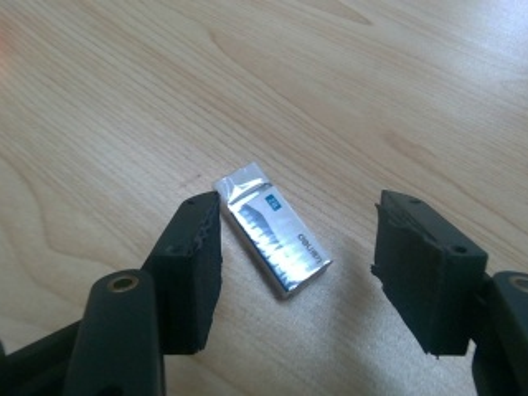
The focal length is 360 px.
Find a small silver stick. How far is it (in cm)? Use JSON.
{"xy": [274, 240], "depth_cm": 11.1}
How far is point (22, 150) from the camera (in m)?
0.135
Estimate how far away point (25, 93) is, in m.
0.146
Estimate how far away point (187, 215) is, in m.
0.084
